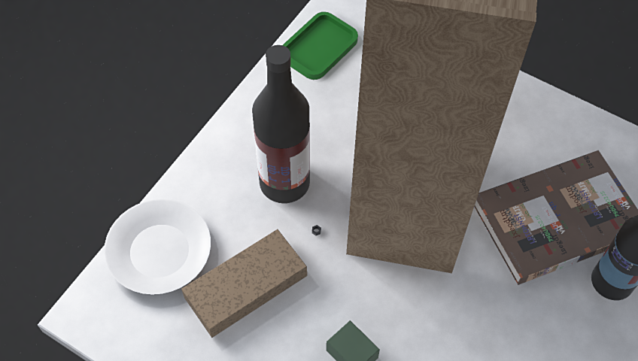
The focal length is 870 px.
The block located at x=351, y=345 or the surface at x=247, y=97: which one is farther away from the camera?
The surface at x=247, y=97.

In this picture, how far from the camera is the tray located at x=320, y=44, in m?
About 1.44 meters.

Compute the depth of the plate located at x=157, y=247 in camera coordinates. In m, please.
About 1.25 meters.

